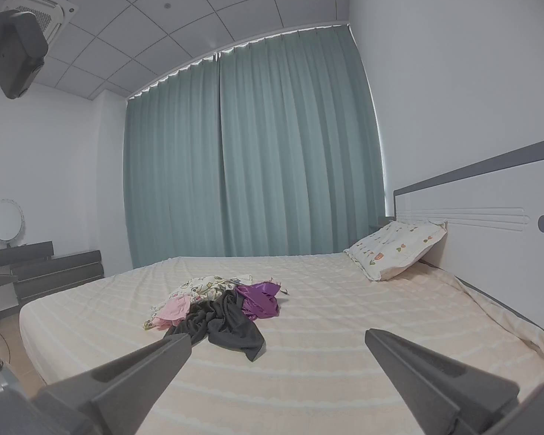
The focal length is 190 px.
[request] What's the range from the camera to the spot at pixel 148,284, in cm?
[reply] 92.9
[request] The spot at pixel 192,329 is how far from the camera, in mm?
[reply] 454
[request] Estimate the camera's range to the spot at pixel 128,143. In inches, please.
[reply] 95.5
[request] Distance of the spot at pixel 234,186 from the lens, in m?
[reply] 1.986
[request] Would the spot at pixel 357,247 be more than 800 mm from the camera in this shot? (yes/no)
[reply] yes
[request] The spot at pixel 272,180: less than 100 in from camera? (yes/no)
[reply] yes
